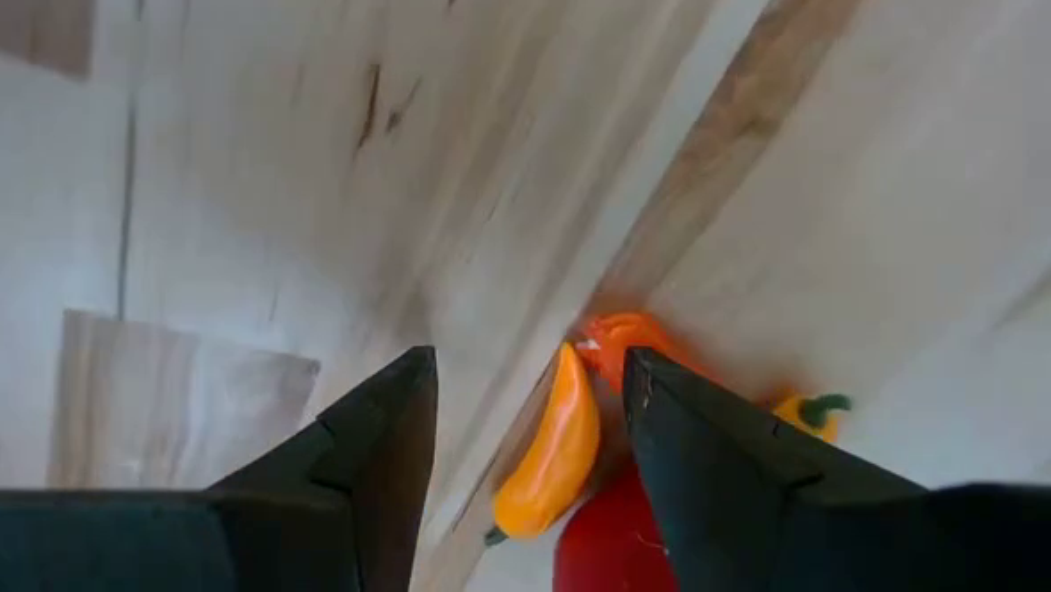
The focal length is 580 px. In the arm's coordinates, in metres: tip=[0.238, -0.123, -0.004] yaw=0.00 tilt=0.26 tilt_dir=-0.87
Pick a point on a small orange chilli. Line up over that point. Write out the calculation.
Small orange chilli: at (554, 464)
Spot straight below the gripper: (528, 348)
Offset right in the image ≈ 0.004 m
Offset up in the image ≈ -0.025 m
Image right, in the arm's axes = (cos(yaw), sin(yaw)) = (cos(0.00), sin(0.00)) = (1.000, 0.000)
Image up, in the arm's axes = (-sin(yaw), cos(yaw)) = (0.000, 1.000)
Move = offset right × image right + offset up × image up = 0.004 × (1.000, 0.000) + (-0.025) × (0.000, 1.000) = (0.004, -0.025) m
New position = tip + move = (0.238, -0.123) + (0.004, -0.025) = (0.242, -0.148) m
Length of the move = √(0.004² + (-0.025)²) = 0.025 m
Lined up before moving (within 0.02 m)? 0.025 ≥ 0.02, so no
